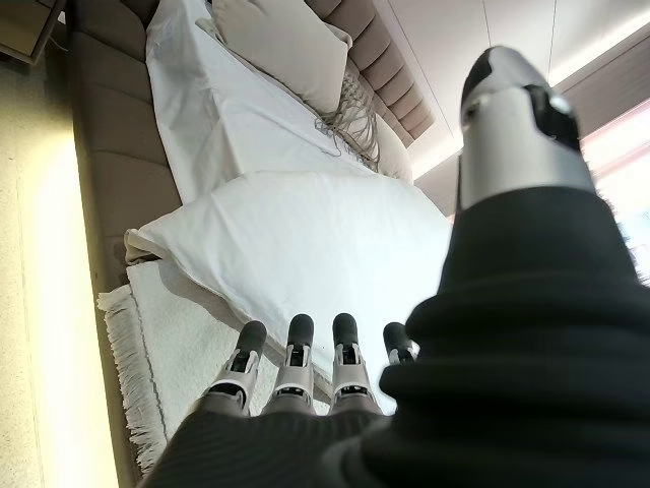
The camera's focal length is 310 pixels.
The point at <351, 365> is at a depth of 13 cm.
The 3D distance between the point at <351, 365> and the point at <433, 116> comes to 286 cm.
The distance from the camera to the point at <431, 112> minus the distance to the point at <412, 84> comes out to 34 cm.
